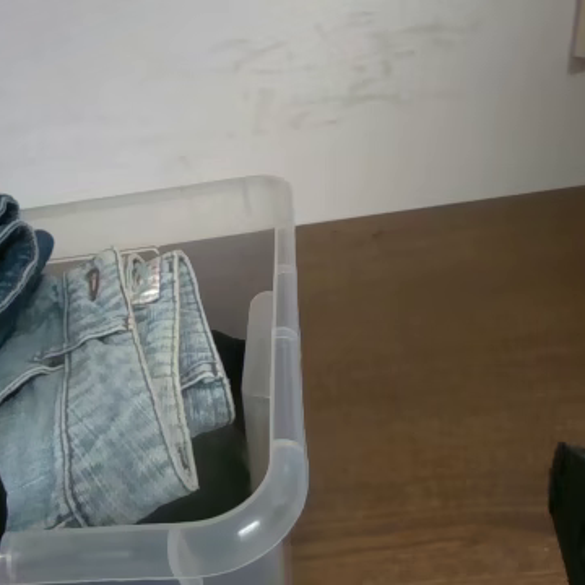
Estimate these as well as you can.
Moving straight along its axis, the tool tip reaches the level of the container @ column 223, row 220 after 28.6 centimetres.
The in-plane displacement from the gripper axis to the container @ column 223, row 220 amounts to 2.3 centimetres left and 3.8 centimetres down.
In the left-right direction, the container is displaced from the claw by 2.3 centimetres left.
